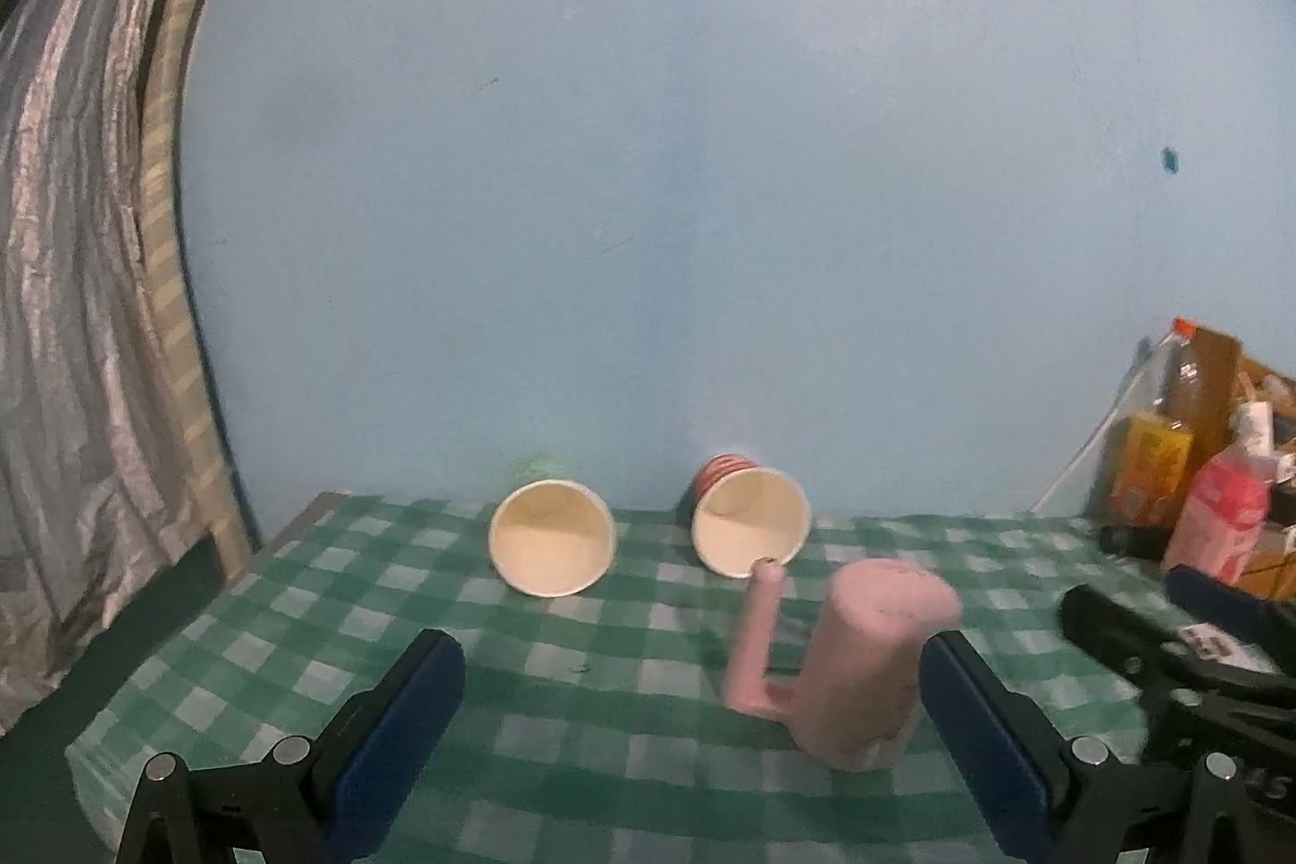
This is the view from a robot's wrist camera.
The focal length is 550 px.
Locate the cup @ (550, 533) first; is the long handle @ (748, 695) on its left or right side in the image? right
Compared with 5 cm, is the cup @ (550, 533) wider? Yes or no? yes
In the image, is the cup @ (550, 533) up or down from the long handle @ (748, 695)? up
